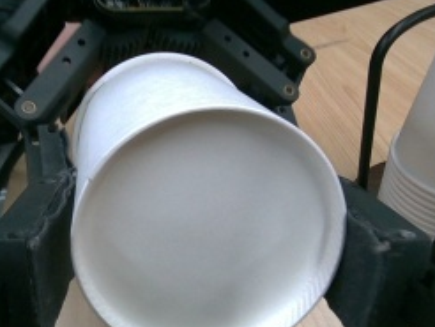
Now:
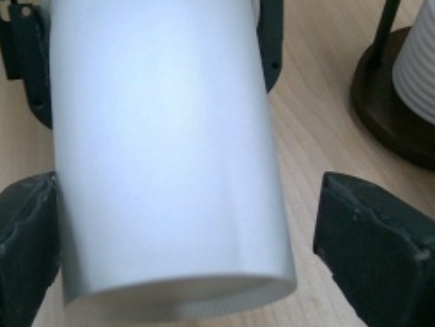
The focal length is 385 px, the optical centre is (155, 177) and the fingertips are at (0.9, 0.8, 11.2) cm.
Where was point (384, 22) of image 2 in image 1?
[363, 157]
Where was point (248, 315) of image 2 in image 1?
out of view
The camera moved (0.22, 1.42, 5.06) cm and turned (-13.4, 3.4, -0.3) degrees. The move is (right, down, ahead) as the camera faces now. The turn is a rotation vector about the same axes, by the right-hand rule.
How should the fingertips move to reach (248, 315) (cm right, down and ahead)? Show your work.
In image 1: out of view, so can't triangulate
Estimated depth ≈ 17.1 cm
Right of the camera = (x − centre x) × depth ÷ focal length = (248 − 155) × 17.1 ÷ 385 = 4.1 cm
Down from the camera = (y − centre y) × depth ÷ focal length = (315 − 177) × 17.1 ÷ 385 = 6.1 cm
Offset = (right, down, depth) − fingertips = (4.1, 6.1, 17.1) − (0.9, 0.8, 11.2) = (3.2, 5.3, 5.9) cm
Between the fingers? no
